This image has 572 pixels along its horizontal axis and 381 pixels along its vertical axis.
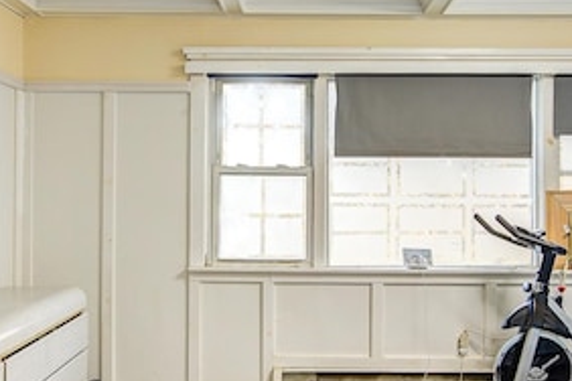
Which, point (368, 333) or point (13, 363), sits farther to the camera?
point (368, 333)

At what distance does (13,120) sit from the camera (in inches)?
141

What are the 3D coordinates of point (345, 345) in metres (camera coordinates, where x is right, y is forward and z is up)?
(0.40, 3.63, -1.02)

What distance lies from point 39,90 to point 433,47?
2580mm

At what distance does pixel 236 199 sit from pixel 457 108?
1.58 meters

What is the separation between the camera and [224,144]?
3771mm

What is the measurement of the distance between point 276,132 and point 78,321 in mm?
1690

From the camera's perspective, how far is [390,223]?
12.3 feet

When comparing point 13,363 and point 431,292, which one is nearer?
point 13,363

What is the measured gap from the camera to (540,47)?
142 inches

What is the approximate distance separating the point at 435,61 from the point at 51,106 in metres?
2.52

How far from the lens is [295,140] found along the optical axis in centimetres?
377

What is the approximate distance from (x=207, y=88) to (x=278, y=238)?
110 cm

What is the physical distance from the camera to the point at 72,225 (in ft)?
12.1

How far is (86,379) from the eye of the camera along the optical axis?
335 centimetres

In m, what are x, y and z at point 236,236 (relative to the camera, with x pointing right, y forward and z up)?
(-0.33, 3.76, -0.31)

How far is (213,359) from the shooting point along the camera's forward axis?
366 centimetres

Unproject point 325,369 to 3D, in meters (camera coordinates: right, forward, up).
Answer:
(0.26, 3.60, -1.17)

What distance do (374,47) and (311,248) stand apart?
1379mm

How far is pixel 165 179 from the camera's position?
12.1 ft

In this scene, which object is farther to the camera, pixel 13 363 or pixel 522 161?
pixel 522 161
